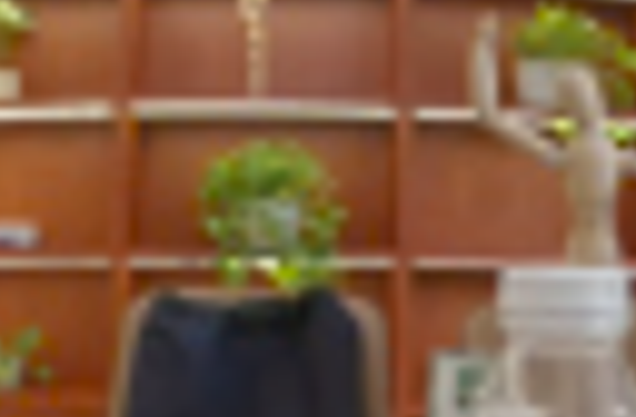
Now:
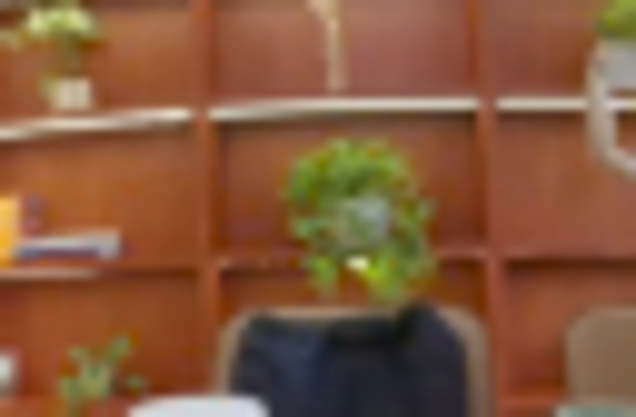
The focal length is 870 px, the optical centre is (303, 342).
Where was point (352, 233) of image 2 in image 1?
[263, 233]
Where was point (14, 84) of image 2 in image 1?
out of view
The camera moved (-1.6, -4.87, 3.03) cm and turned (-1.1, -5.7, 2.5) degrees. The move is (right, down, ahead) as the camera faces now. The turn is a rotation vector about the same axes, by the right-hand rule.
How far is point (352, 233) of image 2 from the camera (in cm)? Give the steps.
In image 1: (263, 233)
Lens distortion: small
Without the rotation = (263, 233) rotated by (1.1, 5.7, -2.5) degrees = (345, 216)
Disparity in y = 216 - 233 = -17 px
Pixels from centre = 216 - 342 = -126 px
Depth = (focal length · move down - pixels from centre · move ahead) / disparity = (870 · (-4.87) - (-126) · 3.03) / (-17) = (-4236.9 - (-381.78)) / (-17) = -3855.12 / (-17) = 226.8 cm
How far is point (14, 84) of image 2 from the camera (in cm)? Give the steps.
In image 1: out of view, so can't triangulate
Depth ≈ 264.4 cm
